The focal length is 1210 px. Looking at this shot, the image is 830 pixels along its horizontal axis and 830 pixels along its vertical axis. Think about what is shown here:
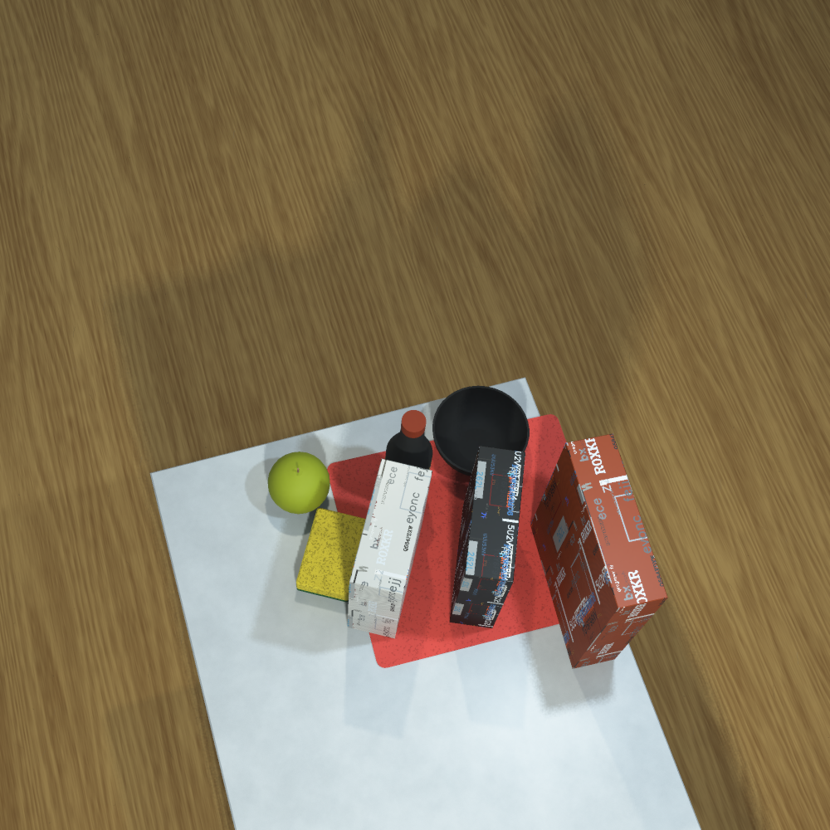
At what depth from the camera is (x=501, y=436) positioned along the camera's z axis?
1703 millimetres

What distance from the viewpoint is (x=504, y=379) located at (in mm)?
2429

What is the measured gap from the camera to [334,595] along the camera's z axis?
157.7 centimetres

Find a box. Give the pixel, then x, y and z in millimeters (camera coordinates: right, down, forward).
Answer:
[596, 552], at (205, 155, 1365)

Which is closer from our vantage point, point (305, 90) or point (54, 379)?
point (54, 379)

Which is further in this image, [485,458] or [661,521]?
[661,521]

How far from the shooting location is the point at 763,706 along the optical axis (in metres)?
2.18

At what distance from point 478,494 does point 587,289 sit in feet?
3.86

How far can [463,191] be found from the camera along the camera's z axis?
8.598 feet

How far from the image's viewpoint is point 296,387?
239.3cm

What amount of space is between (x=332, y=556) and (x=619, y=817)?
488mm

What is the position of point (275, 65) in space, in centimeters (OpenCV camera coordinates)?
(-31.7, -79.4, 273.8)

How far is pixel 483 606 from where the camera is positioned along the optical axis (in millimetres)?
1507

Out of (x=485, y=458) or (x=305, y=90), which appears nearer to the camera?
(x=485, y=458)

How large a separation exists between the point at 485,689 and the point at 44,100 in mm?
1766

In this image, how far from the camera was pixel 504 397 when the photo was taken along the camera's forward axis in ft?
5.52

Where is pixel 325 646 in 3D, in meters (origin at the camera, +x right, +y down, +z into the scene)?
(-0.116, 0.301, 1.568)

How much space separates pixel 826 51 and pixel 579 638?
1929mm
